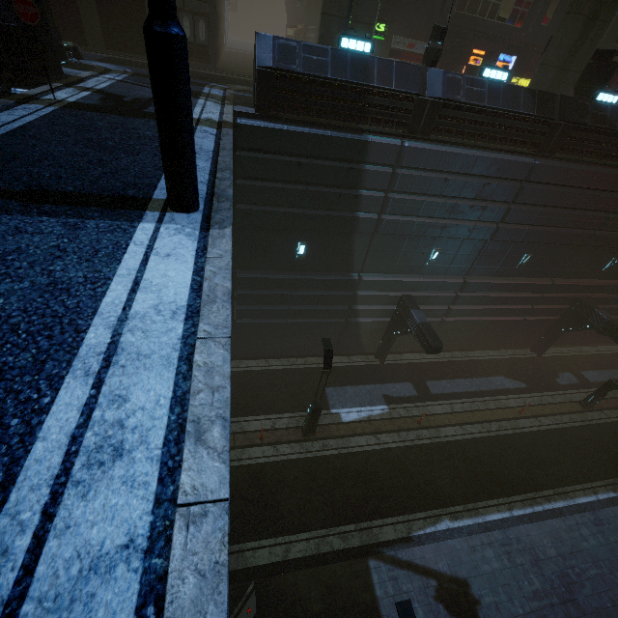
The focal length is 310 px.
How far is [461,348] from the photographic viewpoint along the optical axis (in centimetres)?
2097

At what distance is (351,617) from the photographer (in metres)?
10.3

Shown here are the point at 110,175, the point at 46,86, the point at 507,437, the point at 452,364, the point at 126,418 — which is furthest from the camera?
the point at 452,364

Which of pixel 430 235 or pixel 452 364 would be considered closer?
pixel 430 235

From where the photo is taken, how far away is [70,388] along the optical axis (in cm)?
211

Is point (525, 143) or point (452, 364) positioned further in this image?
point (452, 364)

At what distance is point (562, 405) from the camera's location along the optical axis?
61.5 ft

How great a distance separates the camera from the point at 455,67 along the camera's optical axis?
19141 mm

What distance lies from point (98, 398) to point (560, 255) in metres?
21.2

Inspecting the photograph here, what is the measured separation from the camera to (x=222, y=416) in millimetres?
2100

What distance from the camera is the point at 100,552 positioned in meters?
1.51

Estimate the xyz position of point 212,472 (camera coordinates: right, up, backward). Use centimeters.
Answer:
(-57, -97, -183)

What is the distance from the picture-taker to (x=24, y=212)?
3.63 meters

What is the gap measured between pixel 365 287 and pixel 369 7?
11.1 m

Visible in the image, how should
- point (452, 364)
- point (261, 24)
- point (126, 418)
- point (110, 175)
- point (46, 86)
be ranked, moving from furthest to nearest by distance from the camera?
point (261, 24)
point (452, 364)
point (46, 86)
point (110, 175)
point (126, 418)

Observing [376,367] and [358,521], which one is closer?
[358,521]

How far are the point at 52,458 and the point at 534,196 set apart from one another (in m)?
17.5

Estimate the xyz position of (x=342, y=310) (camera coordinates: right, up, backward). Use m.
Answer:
(1.75, -0.08, -16.25)

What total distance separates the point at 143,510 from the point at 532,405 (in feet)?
73.7

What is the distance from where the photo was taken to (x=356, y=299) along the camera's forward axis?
627 inches

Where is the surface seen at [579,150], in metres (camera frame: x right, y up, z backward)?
(11.73, 6.88, -13.38)

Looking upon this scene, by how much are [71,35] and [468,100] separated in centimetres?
1961

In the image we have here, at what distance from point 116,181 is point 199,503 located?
4793 millimetres
